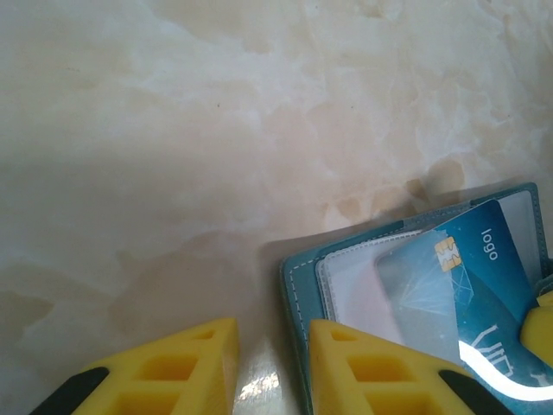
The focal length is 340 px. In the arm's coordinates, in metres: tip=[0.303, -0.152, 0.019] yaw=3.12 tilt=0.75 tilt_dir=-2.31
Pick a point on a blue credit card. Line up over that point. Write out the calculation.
Blue credit card: pixel (484, 281)
Where the gripper would land: (261, 328)
Error right in the image ~ 0.081 m
Error up in the image ~ 0.011 m
Image right, in the arm's axes = (cos(yaw), sin(yaw)) = (cos(3.12), sin(3.12)) = (-1.000, 0.022)
Image up, in the arm's axes = (-sin(yaw), cos(yaw)) = (-0.022, -1.000)
Move = error right * image right + error up * image up = 0.081 * (-1.000, 0.022) + 0.011 * (-0.022, -1.000) = (-0.081, -0.009) m
Goal = tip + move = (0.303, -0.152) + (-0.081, -0.009) = (0.222, -0.161) m
Distance to move = sqrt((-0.081)**2 + (-0.009)**2) = 0.081 m
Lined up before moving (within 0.02 m)? 0.081 >= 0.02, so no
